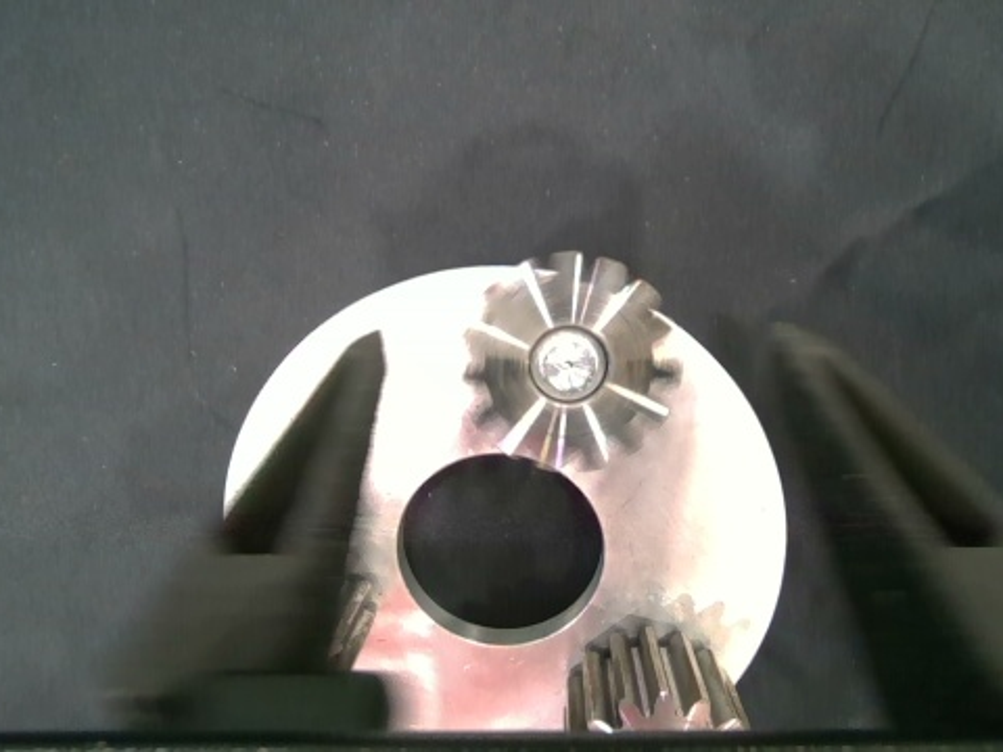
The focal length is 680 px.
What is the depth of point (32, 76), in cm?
15.5
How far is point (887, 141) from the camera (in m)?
0.15
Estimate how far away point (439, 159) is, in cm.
15.5
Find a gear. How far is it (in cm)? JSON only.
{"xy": [565, 335], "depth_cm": 12.2}
